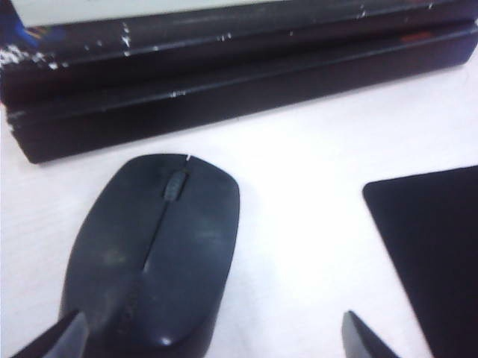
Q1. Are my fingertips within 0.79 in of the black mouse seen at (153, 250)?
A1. No.

